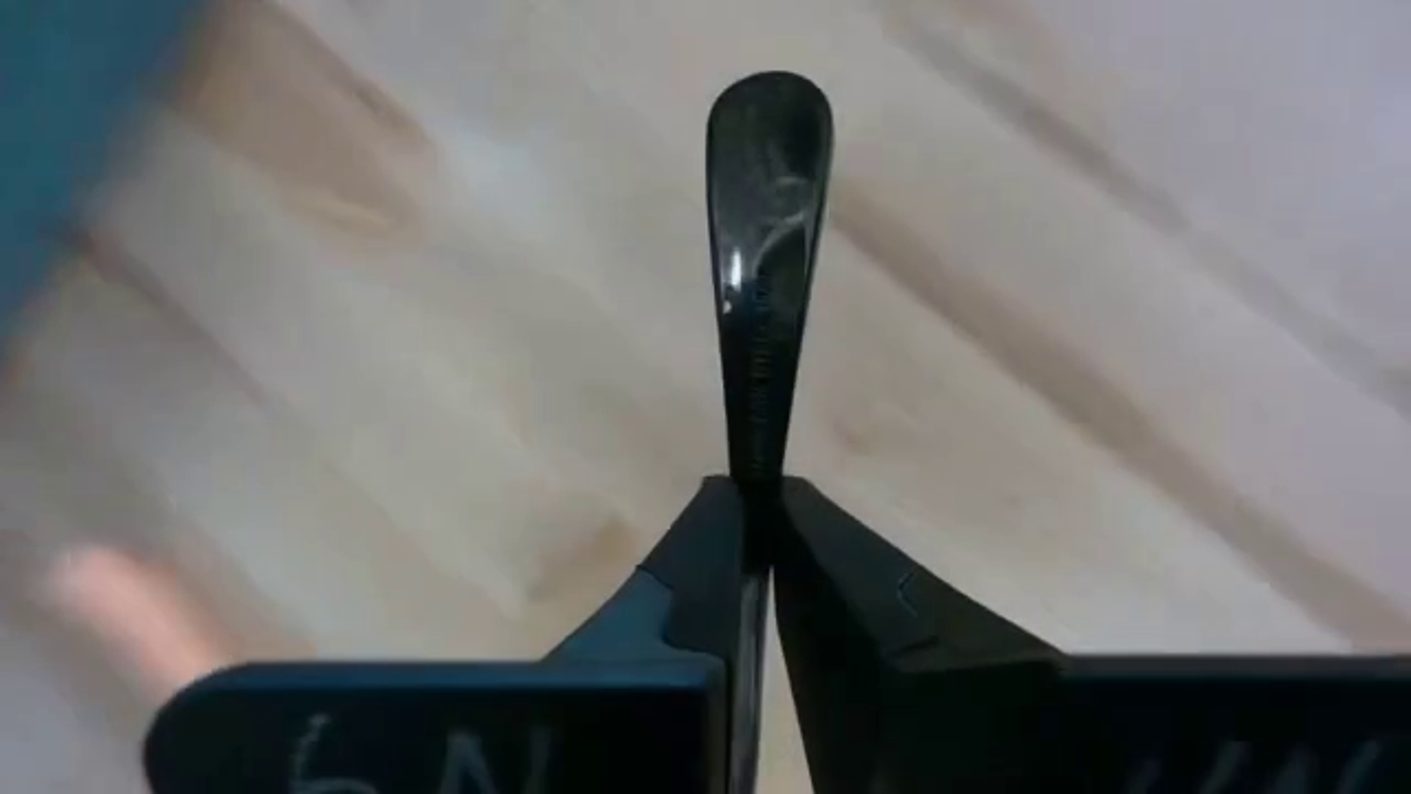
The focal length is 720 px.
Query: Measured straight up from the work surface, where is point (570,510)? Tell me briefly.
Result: Measured up from the work surface, point (570,510) is at 0 in.
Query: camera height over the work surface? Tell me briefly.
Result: The camera is 7 in above the work surface.
